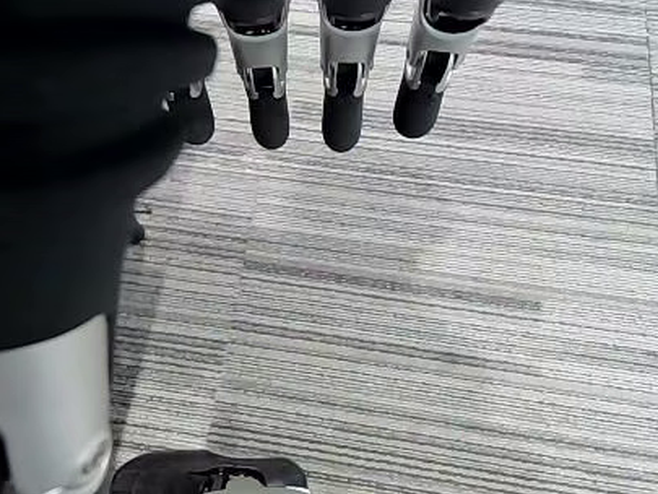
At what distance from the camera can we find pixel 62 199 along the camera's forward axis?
58 mm

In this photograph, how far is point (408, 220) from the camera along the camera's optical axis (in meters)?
0.587

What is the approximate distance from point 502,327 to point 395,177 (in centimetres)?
20.4

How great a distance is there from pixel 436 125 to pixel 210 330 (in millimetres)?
360

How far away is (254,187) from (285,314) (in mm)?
157

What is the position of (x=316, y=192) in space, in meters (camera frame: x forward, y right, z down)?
(0.598, -0.015, -0.063)

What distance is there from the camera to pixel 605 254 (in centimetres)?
57.5

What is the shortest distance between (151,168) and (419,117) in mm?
130

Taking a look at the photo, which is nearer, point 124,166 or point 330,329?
point 124,166

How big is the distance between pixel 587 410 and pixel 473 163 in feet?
0.949

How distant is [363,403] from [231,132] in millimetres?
354

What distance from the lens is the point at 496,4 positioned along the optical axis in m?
0.104

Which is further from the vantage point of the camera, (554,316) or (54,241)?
(554,316)

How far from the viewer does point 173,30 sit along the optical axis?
0.199 ft

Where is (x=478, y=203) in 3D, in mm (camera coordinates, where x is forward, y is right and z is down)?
(593, 170, -48)

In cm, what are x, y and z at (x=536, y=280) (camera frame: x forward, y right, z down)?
(56.5, 22.3, 3.7)

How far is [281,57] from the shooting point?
6.38 inches

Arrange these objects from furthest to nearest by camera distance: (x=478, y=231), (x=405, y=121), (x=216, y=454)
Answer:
(x=478, y=231) > (x=216, y=454) > (x=405, y=121)

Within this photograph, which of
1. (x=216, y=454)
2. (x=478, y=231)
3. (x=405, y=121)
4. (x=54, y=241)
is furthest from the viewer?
(x=478, y=231)

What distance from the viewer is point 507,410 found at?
0.524 m

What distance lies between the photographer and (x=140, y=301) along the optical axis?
1.824 ft

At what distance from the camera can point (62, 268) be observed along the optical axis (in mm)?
62
